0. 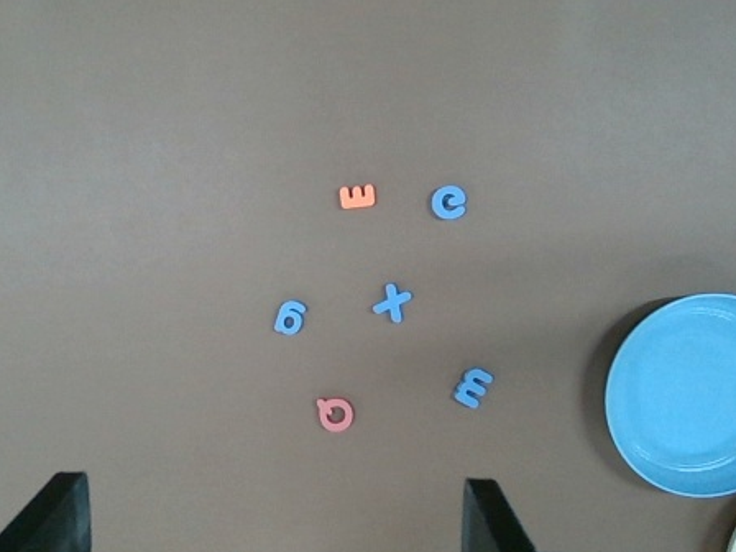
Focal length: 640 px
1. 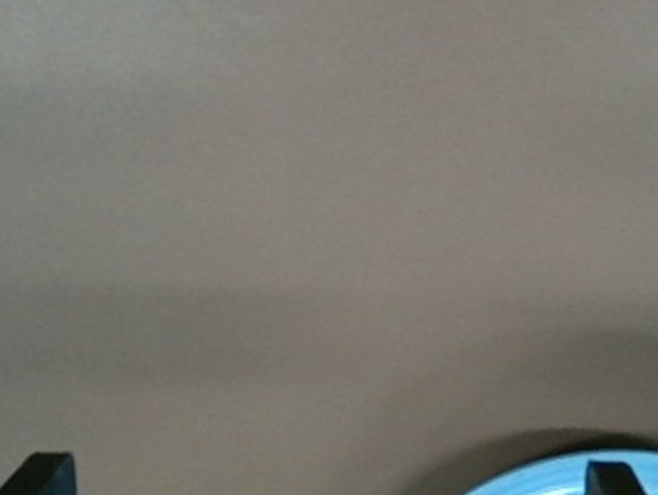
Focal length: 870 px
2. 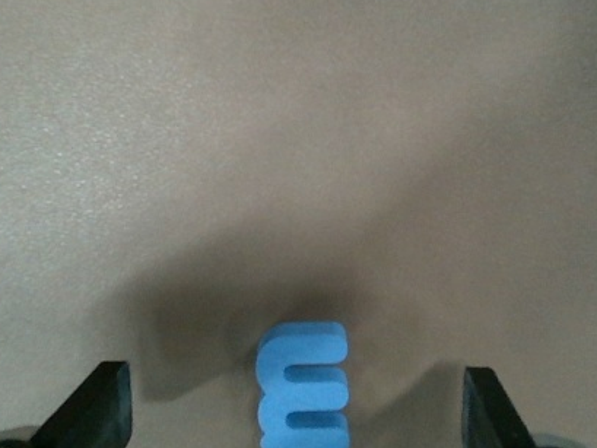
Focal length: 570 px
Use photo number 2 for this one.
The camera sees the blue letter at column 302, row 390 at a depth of 15 centimetres.
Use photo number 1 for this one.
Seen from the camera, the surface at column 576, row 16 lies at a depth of 30 centimetres.
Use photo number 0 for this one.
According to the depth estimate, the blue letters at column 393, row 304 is 62 centimetres from the camera.
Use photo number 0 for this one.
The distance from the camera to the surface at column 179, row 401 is 61 centimetres.
